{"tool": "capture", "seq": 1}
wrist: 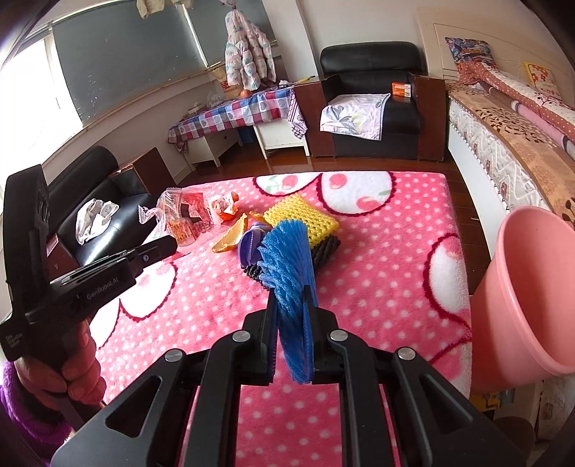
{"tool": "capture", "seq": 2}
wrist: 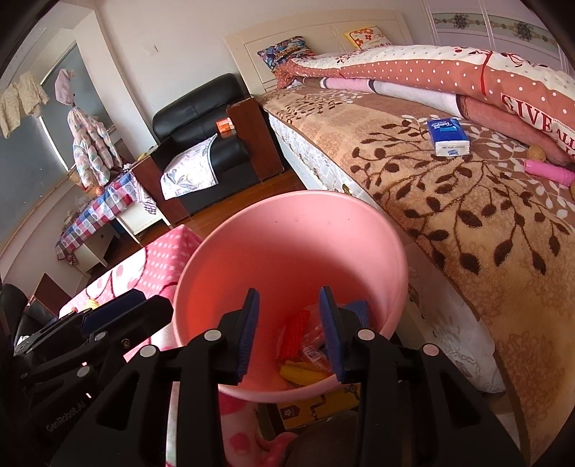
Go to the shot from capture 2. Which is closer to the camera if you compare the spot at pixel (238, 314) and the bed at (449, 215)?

In the comparison between the spot at pixel (238, 314) and the bed at (449, 215), the closer to the camera is the spot at pixel (238, 314).

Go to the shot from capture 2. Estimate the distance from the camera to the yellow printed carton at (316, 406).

The camera is separated from the yellow printed carton at (316, 406) by 27.9 centimetres.

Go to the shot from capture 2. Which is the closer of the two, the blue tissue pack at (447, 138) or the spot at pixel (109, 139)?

Of the blue tissue pack at (447, 138) and the spot at pixel (109, 139), the lower depth value goes to the blue tissue pack at (447, 138).

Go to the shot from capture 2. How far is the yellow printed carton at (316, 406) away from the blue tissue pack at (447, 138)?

A string stretched from the yellow printed carton at (316, 406) to the blue tissue pack at (447, 138) would measure 44.6 centimetres.

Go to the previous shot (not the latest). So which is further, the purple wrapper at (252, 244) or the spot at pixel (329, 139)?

Of the pair the purple wrapper at (252, 244) and the spot at pixel (329, 139), the one farther out is the spot at pixel (329, 139).

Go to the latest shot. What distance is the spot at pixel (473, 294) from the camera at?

Measured from the camera, the spot at pixel (473, 294) is 14.9 centimetres away.

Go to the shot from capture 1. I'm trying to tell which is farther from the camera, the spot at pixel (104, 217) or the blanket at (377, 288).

In terms of distance to the camera, between the spot at pixel (104, 217) and the blanket at (377, 288) the larger belongs to the spot at pixel (104, 217).

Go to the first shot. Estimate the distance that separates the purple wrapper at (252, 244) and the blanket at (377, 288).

The 3D distance between the purple wrapper at (252, 244) and the blanket at (377, 288) comes to 13.1 centimetres.

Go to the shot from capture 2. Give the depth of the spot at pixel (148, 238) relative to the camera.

The spot at pixel (148, 238) sits 155.5 centimetres from the camera.

